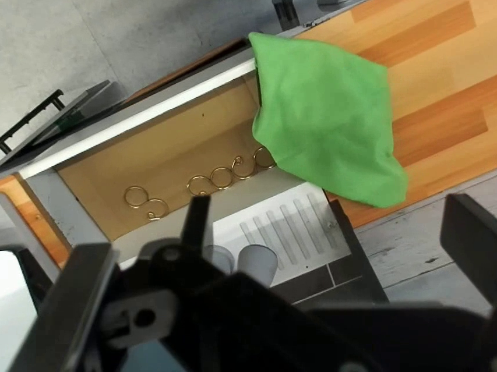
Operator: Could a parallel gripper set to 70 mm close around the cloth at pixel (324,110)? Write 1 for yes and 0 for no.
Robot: 0
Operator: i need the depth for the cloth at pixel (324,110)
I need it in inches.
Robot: 19.2
